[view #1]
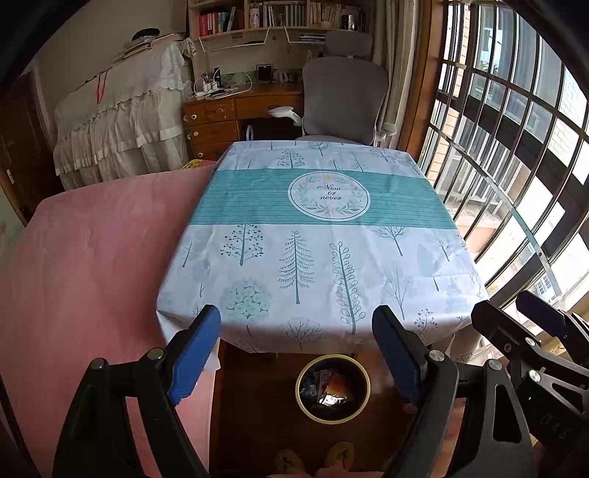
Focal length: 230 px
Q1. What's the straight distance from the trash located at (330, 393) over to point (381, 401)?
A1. approx 10.3 in

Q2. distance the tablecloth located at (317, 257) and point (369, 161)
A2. I'd say 17.8 in.

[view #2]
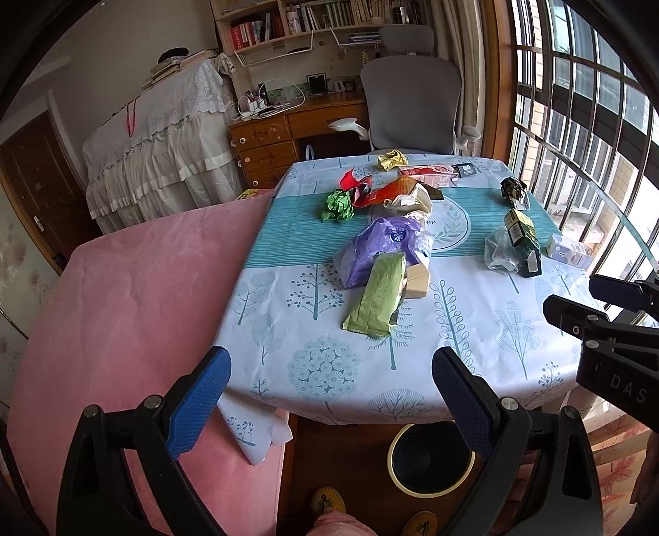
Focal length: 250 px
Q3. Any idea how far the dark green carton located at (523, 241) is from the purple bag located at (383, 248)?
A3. Roughly 8.6 in in a straight line.

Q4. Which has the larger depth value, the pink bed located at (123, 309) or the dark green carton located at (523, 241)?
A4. the pink bed

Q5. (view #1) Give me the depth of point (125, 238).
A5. The camera is 25.4 in from point (125, 238).

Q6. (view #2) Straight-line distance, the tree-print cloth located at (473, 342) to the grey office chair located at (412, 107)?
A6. Roughly 44.9 in.

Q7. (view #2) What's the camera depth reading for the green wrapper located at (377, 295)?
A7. 13.0 in, roughly.

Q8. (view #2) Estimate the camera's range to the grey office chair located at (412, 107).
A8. About 38.1 in.

